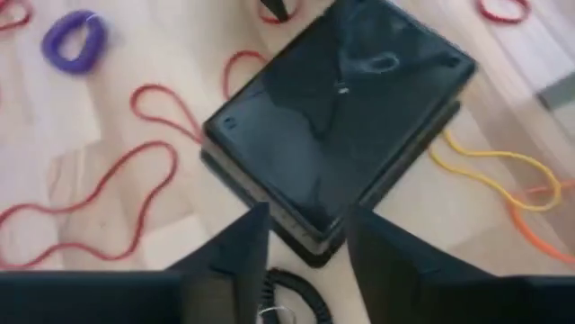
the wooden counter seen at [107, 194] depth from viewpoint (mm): 201
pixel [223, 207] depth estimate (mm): 196
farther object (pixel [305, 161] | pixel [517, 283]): pixel [305, 161]
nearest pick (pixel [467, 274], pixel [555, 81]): pixel [467, 274]
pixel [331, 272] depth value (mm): 182
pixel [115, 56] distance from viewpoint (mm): 229
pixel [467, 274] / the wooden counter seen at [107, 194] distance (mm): 215
